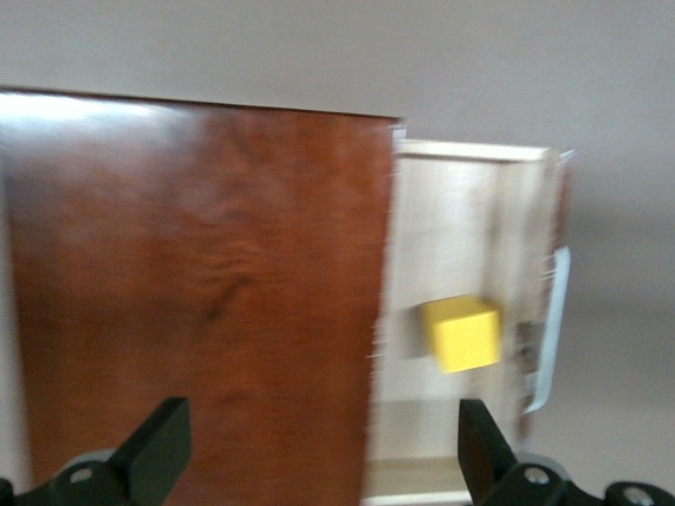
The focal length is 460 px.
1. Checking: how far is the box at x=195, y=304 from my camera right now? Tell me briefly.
The depth is 317 mm.
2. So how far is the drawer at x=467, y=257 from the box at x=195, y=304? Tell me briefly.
That's roughly 302 mm.
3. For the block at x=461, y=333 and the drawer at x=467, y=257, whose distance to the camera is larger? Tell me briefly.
Farther: the drawer
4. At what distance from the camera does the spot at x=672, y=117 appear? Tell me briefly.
The spot at x=672, y=117 sits about 520 mm away.
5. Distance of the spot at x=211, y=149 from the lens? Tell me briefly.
It's about 296 mm away.
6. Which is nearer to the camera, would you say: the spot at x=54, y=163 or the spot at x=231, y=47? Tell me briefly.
The spot at x=54, y=163 is in front.
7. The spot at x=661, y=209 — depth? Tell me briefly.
544 mm or so.
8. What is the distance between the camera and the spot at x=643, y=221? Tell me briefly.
It's 546 mm away.
